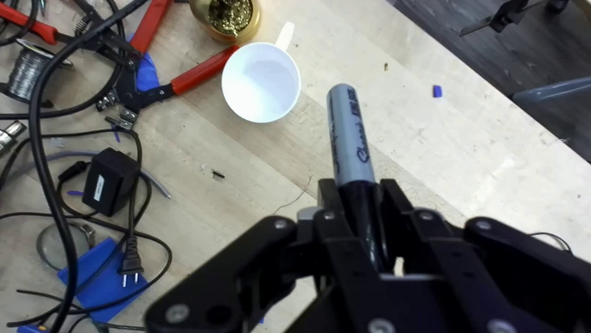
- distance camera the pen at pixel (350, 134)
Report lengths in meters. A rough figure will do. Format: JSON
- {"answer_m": 0.18}
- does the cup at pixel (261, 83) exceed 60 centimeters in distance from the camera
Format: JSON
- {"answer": false}
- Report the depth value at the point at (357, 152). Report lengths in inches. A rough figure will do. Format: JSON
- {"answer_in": 7}
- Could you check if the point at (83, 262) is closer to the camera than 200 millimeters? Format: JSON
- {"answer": false}
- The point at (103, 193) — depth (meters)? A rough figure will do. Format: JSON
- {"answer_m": 0.37}
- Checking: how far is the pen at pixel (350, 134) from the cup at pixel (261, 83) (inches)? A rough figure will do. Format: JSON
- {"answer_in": 7}
